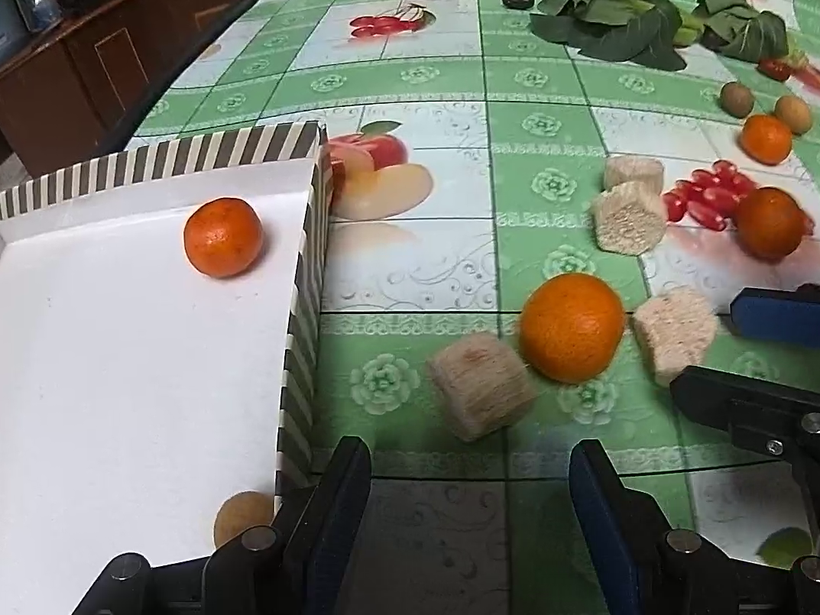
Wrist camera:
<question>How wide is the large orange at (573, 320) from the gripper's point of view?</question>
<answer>31 mm.</answer>
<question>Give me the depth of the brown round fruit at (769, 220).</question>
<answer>163 mm.</answer>
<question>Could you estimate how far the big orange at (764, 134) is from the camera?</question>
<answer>203 mm.</answer>
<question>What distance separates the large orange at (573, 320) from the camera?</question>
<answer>132 mm.</answer>
